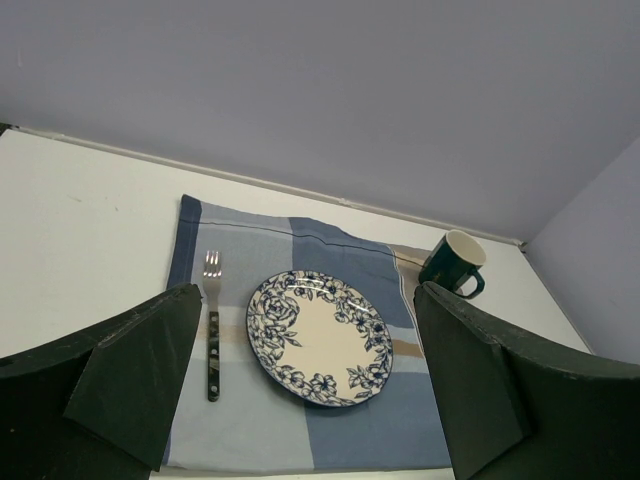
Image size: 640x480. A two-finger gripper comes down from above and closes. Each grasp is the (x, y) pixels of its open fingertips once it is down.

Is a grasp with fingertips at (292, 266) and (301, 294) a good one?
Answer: Yes

